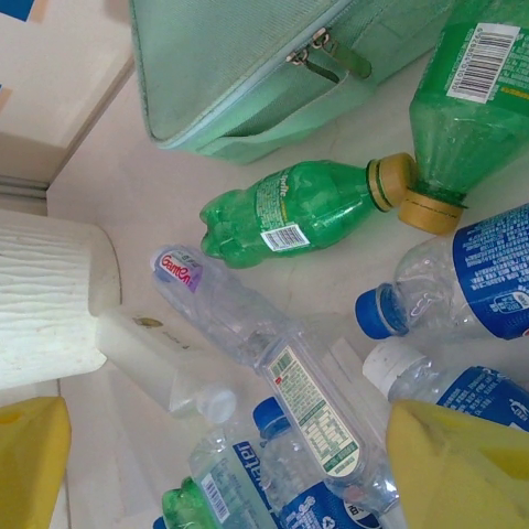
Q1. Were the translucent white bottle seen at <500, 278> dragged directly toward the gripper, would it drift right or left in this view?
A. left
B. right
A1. A

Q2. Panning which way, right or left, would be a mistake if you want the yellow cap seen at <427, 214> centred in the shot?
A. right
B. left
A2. B

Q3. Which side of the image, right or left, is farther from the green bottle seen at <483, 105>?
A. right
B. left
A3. B

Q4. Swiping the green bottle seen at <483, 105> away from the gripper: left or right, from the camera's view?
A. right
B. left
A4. A

